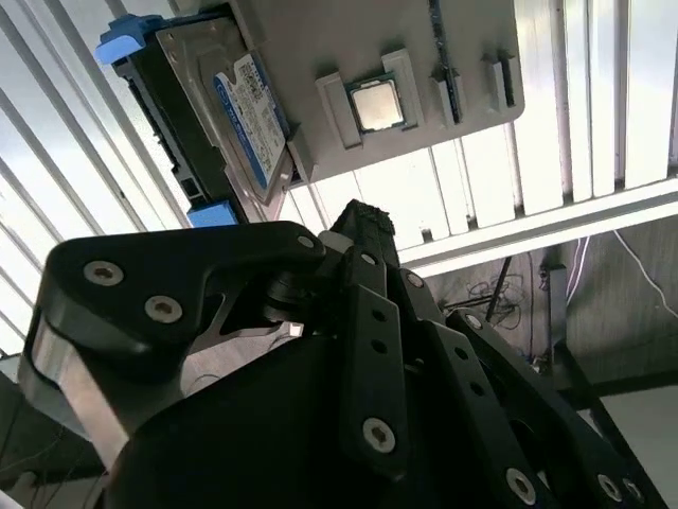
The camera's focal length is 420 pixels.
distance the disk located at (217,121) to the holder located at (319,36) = 14 cm
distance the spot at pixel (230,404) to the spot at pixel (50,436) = 230 cm
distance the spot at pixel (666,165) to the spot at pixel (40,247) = 55 cm
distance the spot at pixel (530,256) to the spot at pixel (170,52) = 137 cm
